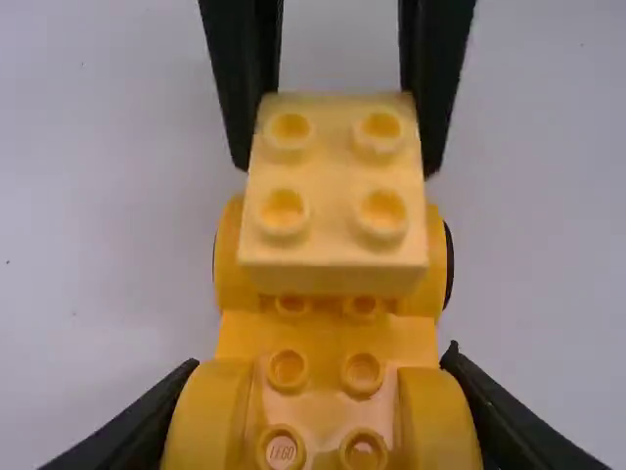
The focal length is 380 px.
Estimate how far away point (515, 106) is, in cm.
16.7
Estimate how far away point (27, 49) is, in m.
0.195
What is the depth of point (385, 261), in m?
0.062
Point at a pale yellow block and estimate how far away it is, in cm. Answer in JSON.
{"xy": [334, 224], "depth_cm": 6.5}
